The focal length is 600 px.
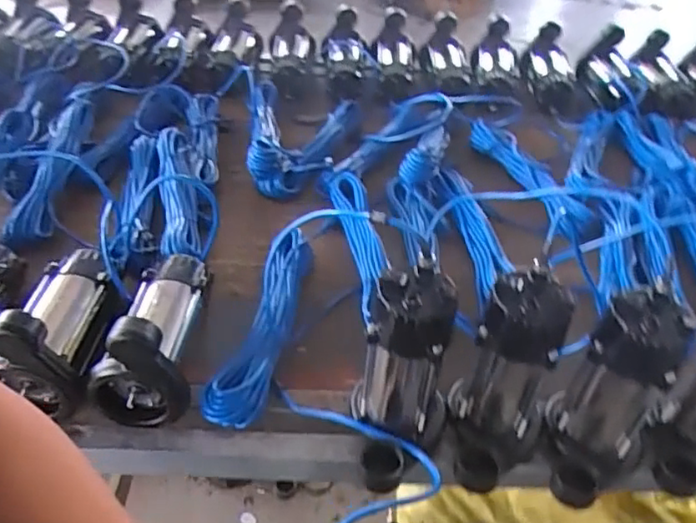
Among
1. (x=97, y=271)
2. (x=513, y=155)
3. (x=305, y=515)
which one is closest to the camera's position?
(x=97, y=271)

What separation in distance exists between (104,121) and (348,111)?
513mm

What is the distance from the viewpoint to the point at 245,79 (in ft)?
4.09

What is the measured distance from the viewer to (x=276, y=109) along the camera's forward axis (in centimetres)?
129.0

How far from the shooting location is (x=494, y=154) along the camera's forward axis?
119.1cm

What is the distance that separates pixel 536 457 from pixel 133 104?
40.91 inches

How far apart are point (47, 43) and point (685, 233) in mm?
1332

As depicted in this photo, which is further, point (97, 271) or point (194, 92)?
point (194, 92)

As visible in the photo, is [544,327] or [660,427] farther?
[660,427]

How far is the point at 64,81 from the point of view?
1317mm

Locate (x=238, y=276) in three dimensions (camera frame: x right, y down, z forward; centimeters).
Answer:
(-17.8, 2.4, 97.3)

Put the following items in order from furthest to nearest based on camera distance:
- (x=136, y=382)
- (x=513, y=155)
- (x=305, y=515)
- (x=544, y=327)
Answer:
(x=305, y=515) → (x=513, y=155) → (x=136, y=382) → (x=544, y=327)

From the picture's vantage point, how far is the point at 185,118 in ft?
4.10

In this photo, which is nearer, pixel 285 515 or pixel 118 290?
pixel 118 290

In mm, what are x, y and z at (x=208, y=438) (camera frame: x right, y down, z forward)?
(-172, 217, 736)

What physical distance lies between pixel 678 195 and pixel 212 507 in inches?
49.24

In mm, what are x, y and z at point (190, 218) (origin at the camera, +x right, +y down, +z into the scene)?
(-249, -68, 948)

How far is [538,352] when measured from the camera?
62.9cm

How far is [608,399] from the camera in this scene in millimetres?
720

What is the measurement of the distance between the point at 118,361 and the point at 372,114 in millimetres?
872

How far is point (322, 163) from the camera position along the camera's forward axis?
111.0cm

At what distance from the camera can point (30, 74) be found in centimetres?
128.8

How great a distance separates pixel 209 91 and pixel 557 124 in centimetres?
83.1
